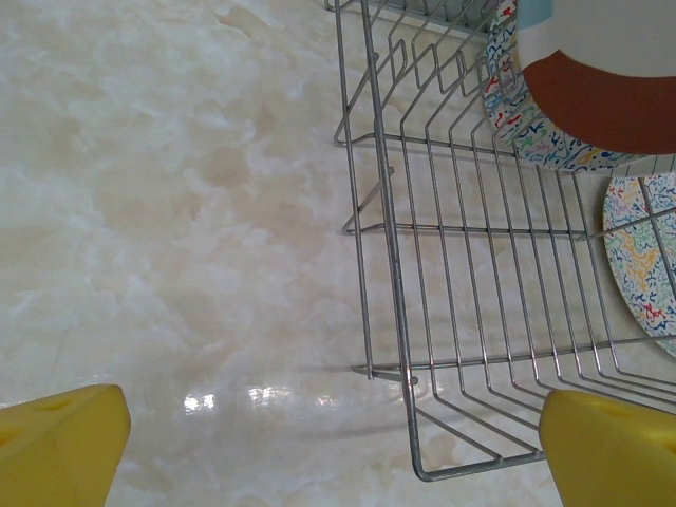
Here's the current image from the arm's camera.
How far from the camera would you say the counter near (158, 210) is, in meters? ~0.295 m
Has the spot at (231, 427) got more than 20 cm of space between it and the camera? yes
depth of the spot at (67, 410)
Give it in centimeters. ~7.7 cm
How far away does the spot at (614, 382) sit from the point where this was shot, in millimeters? ~406 mm
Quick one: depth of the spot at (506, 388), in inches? ~14.2 in
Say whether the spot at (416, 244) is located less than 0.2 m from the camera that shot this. no
